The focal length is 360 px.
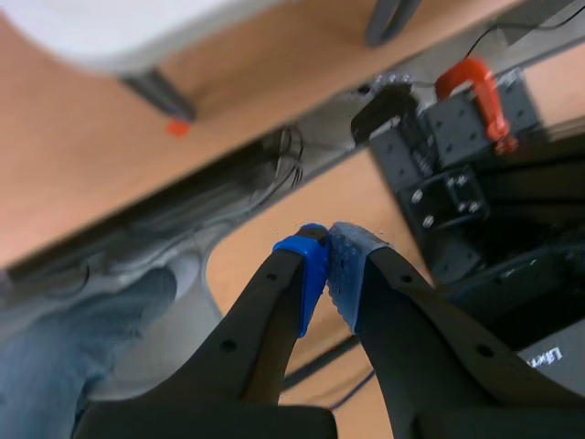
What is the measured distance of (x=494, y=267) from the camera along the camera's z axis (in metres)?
0.356

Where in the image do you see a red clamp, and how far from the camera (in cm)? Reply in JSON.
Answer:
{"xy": [476, 87], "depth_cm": 39.6}

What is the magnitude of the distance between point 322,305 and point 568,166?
0.273 meters

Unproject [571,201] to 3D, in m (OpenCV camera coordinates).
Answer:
(0.193, -0.017, 0.248)

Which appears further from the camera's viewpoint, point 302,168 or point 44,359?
point 302,168

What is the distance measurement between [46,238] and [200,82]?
26.1 cm

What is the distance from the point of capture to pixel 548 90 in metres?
0.413

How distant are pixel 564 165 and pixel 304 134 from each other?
89.9 centimetres

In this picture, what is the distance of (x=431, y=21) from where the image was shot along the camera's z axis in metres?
0.418

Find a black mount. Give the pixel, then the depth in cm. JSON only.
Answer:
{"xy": [447, 155], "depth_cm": 40.6}

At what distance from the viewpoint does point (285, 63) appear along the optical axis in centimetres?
41.7

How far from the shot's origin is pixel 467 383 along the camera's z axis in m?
0.062

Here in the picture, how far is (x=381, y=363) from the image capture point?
0.096 metres

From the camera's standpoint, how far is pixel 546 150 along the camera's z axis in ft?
0.820

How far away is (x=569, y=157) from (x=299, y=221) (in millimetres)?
255

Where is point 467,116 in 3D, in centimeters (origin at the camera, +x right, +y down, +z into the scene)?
(19.5, -12.5, 40.4)

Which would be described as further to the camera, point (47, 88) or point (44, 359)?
point (44, 359)

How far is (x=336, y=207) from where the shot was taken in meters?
0.415

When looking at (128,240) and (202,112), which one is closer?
(202,112)
